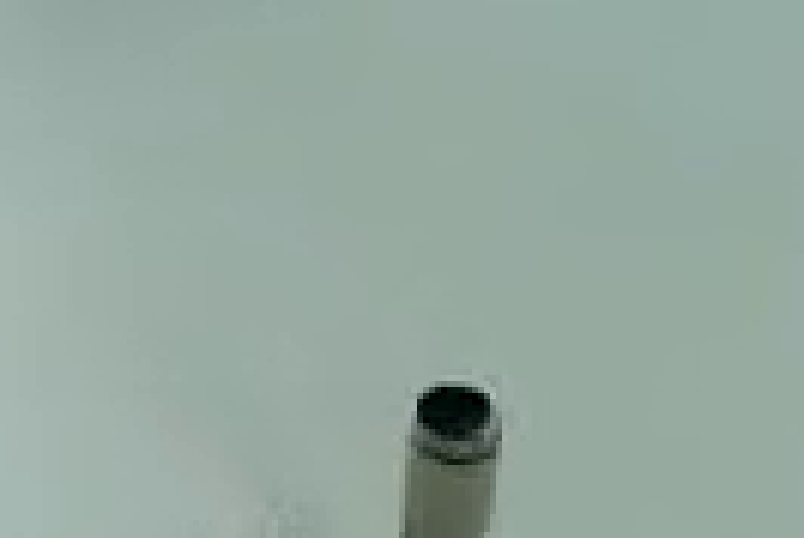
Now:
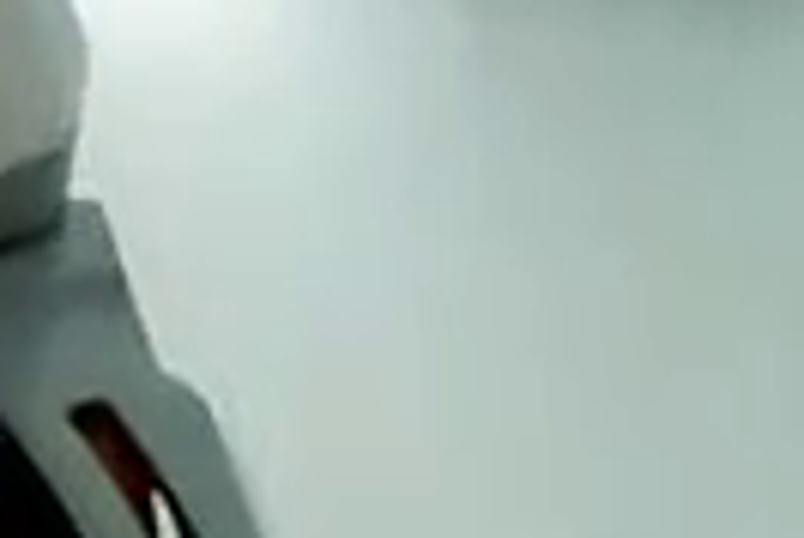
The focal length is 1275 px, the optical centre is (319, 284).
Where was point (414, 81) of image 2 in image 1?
out of view
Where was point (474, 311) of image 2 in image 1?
out of view
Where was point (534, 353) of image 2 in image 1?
out of view
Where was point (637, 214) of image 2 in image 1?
out of view
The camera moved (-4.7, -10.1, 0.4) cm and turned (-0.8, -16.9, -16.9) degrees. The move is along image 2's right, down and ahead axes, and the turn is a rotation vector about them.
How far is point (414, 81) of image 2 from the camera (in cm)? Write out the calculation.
Same point in image 1: out of view, so can't triangulate
Estimated depth ≈ 46.9 cm
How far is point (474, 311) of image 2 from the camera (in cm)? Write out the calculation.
Same point in image 1: out of view, so can't triangulate
Estimated depth ≈ 37.1 cm
